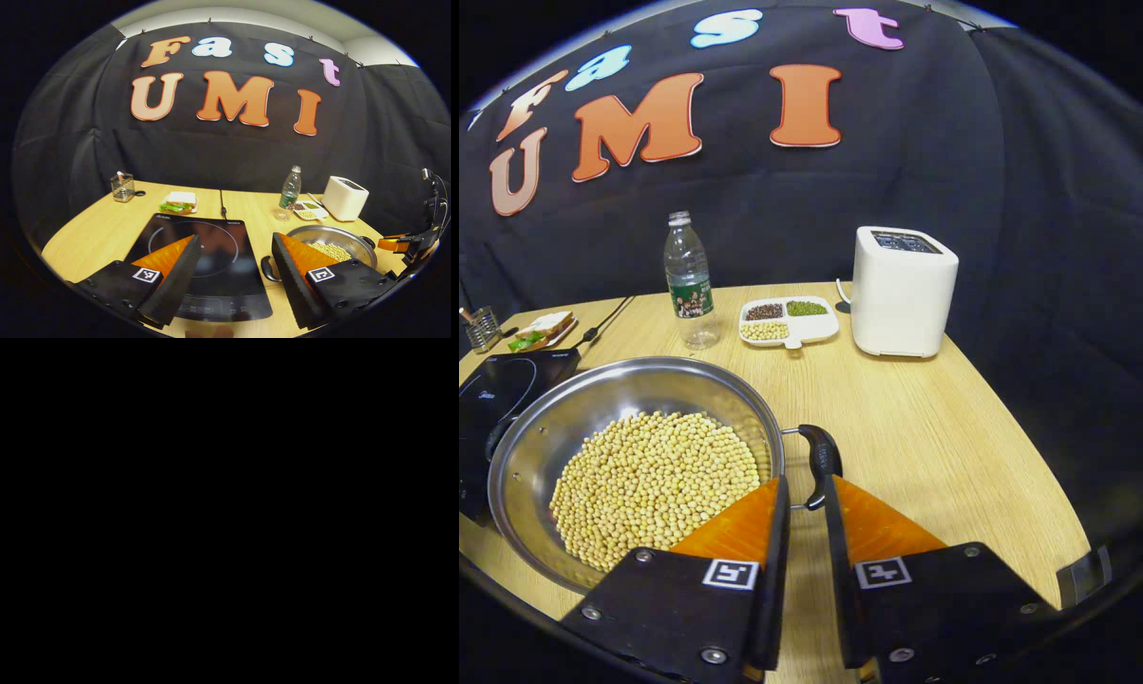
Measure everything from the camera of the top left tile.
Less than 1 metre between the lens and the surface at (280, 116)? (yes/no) yes
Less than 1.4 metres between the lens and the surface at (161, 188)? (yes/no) yes
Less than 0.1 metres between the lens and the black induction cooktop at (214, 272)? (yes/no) no
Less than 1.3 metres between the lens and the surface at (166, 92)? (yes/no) yes
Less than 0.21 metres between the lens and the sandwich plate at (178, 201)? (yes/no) no
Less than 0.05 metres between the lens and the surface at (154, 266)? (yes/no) no
